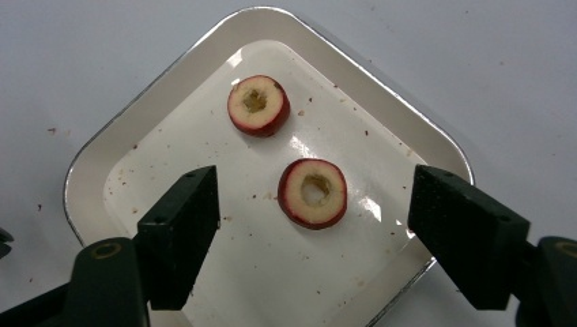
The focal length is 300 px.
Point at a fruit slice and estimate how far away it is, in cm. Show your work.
Position in the image: (310, 184)
Edge pixels: (278, 194), (346, 194)
Size in pixels = 346 − 278 = 68 px
True size ≈ 2.8 cm
Depth = focal length × true size ÷ size in pixels = 300 × 2.8 ÷ 68 = 12.4 cm
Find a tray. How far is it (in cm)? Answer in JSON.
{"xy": [287, 275], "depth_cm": 13.3}
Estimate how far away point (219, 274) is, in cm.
13.8
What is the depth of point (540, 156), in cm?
13.1
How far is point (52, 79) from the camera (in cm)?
19.2
